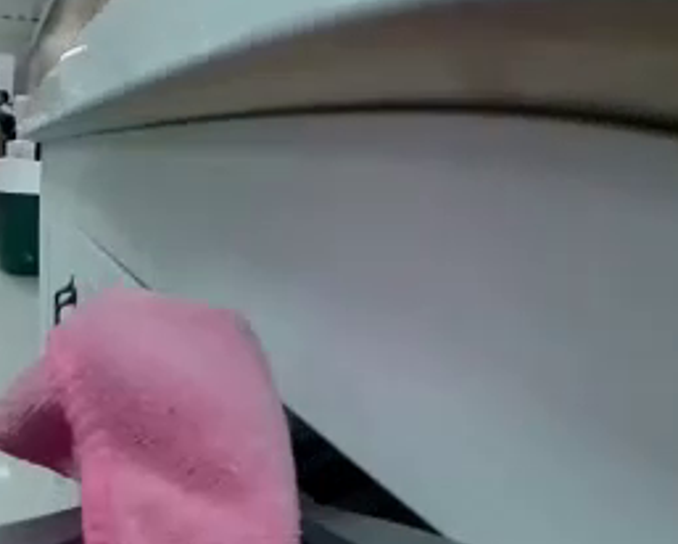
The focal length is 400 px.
shallower of pixel column 164, row 360 and pixel column 309, row 378 = pixel column 164, row 360
shallower of pixel column 51, row 238 and pixel column 88, row 394 = pixel column 88, row 394
shallower of pixel column 138, row 326 and pixel column 307, row 421 = pixel column 138, row 326
pixel column 154, row 51 range from camera (m) = 0.101
